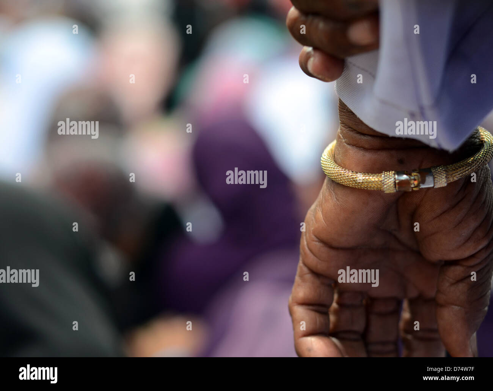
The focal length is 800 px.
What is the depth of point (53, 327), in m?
0.500
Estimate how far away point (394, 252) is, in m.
0.422
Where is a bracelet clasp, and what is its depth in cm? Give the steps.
Position in the image: (413, 179)
Edges: (395, 182), (433, 176)
Span in the image = √((433 − 395)² + (182 − 176)²) = 38 px
Actual span ≈ 1.8 cm
Distance = focal length × actual span / span in the image = 800 × 1.8 / 38 = 37.9 cm
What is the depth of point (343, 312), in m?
0.426
